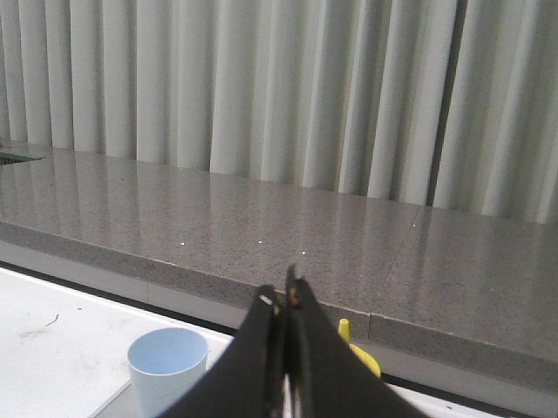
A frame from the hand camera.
the point at (x=452, y=13) distance to camera ... 980 mm.
the point at (x=37, y=284) distance to camera ... 780 mm.
the point at (x=140, y=347) distance to camera ... 426 mm.
the point at (x=401, y=107) distance to camera ... 1096 mm.
